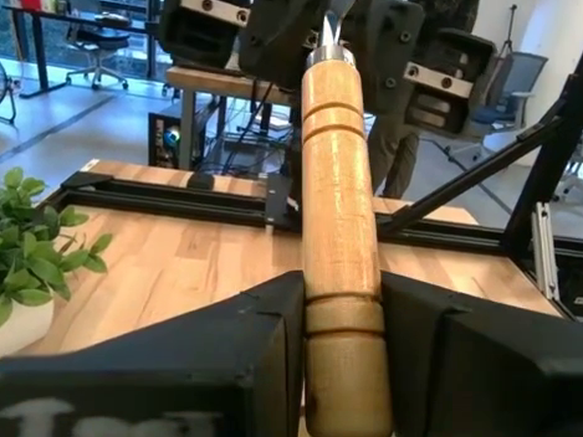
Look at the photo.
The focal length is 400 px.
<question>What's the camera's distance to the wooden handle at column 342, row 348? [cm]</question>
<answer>Approx. 8.4cm.</answer>
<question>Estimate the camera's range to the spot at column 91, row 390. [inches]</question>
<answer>Approx. 1.4in.</answer>
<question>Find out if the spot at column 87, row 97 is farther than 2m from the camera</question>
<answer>Yes.</answer>
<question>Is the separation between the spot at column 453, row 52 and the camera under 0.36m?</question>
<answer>Yes.</answer>
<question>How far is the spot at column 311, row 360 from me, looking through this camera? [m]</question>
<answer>Approx. 0.086m.</answer>
